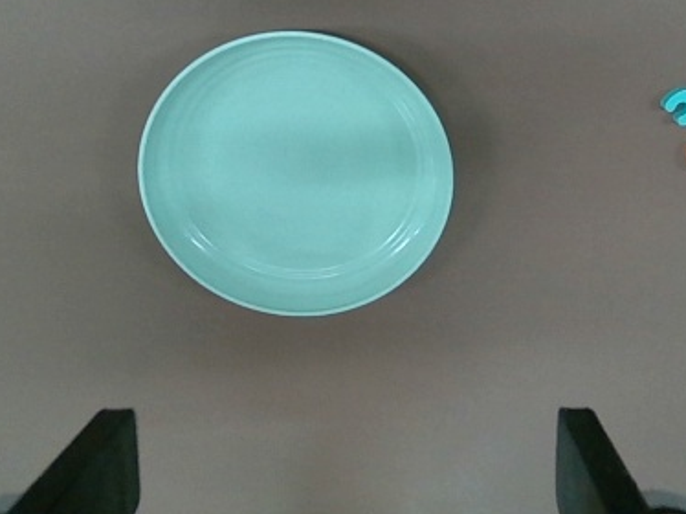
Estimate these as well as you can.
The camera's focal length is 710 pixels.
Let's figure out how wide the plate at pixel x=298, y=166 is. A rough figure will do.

8 in.

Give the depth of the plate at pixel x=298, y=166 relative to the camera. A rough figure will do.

18 in.

